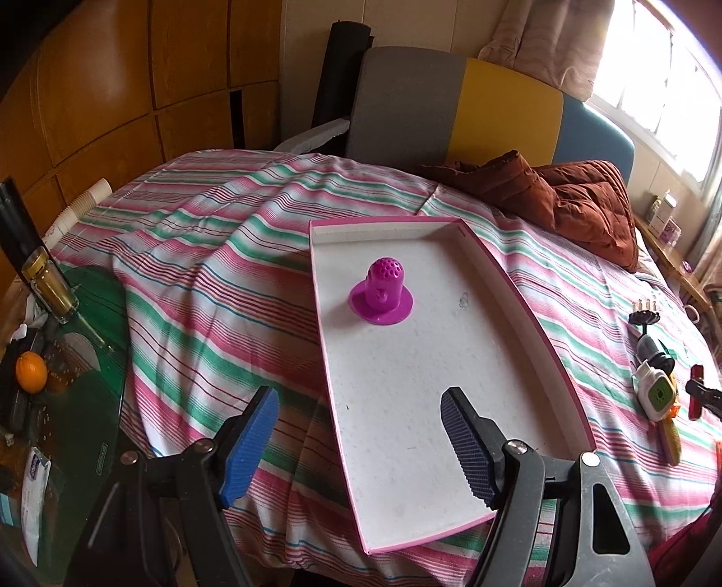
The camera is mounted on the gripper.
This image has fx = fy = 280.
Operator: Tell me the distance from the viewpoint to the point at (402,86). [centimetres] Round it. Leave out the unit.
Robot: 71
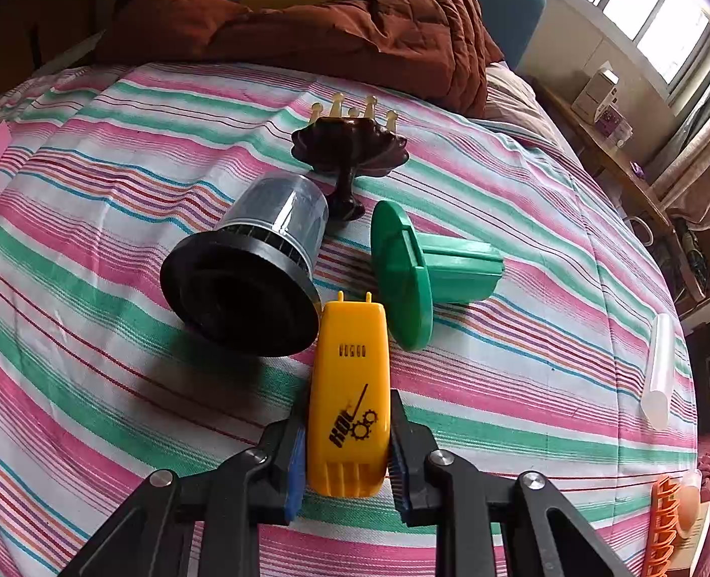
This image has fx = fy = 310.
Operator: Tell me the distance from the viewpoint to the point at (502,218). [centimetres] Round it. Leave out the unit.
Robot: 22
